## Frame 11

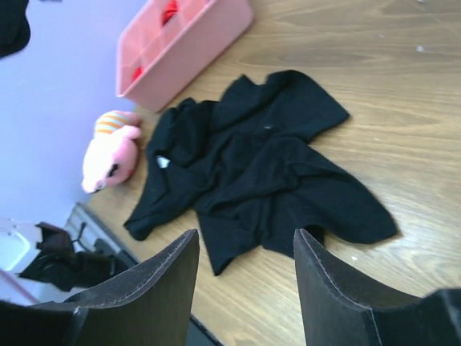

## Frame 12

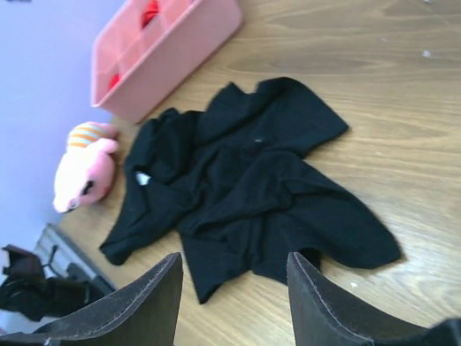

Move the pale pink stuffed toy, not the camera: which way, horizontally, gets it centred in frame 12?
right
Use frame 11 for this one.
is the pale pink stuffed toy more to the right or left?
left
